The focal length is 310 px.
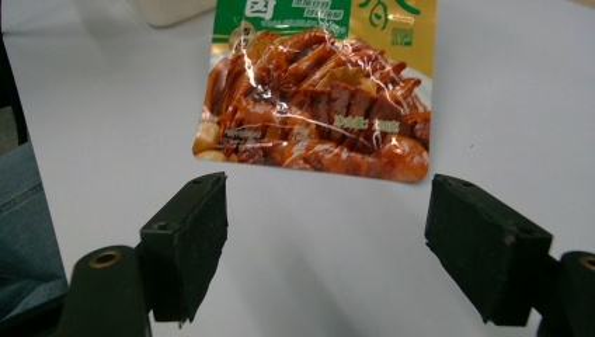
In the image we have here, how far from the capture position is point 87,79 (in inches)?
11.21

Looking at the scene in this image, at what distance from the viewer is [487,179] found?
0.20 metres

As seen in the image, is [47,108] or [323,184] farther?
[47,108]

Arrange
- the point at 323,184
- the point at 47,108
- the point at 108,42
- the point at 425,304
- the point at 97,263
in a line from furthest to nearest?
the point at 108,42, the point at 47,108, the point at 323,184, the point at 425,304, the point at 97,263

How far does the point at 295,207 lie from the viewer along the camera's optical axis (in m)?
0.19

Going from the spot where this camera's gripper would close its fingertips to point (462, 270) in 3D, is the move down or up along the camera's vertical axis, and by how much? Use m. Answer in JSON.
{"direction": "down", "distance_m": 0.021}

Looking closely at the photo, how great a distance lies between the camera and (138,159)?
0.22 meters

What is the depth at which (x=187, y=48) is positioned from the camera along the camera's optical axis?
0.30 meters

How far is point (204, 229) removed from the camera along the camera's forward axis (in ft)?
0.26

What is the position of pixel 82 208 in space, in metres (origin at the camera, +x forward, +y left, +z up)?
(0.201, 0.143, -0.027)

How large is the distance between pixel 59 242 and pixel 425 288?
217mm

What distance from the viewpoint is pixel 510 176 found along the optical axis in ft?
0.64

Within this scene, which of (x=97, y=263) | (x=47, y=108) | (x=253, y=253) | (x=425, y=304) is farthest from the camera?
(x=47, y=108)

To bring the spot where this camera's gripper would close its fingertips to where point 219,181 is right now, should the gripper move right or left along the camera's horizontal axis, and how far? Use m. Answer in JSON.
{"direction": "left", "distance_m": 0.033}

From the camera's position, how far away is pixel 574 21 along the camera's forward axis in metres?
0.29

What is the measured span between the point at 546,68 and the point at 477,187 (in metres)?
0.25

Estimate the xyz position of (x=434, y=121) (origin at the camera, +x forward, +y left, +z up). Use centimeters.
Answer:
(22.6, -10.2, 3.5)

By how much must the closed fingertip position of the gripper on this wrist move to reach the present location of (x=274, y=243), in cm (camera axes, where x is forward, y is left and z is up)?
(6.6, 2.2, -3.7)

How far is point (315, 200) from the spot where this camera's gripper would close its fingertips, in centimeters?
8.2

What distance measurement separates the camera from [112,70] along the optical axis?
0.950 feet

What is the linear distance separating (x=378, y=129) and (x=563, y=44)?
21.4 cm

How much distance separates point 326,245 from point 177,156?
12.5 cm

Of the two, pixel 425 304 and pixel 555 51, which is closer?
pixel 425 304

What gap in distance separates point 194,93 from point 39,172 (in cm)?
12.8

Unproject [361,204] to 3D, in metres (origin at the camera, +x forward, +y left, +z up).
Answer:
(0.190, -0.040, -0.022)

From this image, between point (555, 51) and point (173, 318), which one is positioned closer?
point (173, 318)

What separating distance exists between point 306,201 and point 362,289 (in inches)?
2.41
